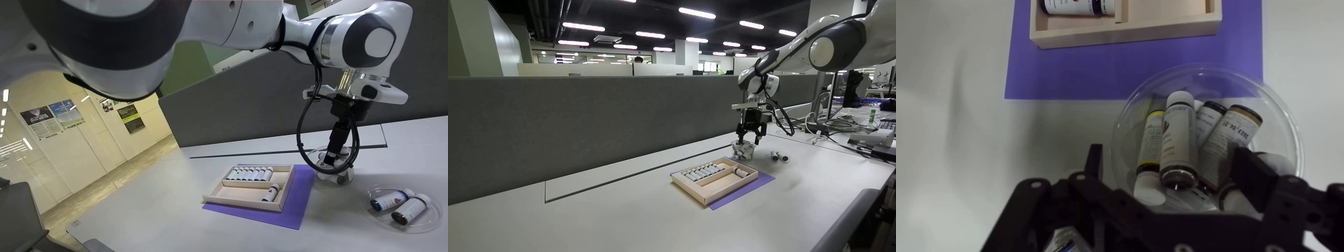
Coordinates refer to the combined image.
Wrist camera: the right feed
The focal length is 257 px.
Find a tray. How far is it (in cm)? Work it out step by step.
Position in the image: (1123, 35)
Endpoints: (1030, 24), (1218, 24)
Apparent span = 1218 − 1030 = 188 px
Real span ≈ 17.9 cm
Distance from the camera = focal length × real span / apparent span = 257 × 17.9 / 188 = 24.5 cm
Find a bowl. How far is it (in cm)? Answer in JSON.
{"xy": [1200, 66], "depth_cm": 24.3}
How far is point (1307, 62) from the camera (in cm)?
22.8
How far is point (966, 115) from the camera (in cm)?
28.9
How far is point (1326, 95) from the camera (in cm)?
22.2
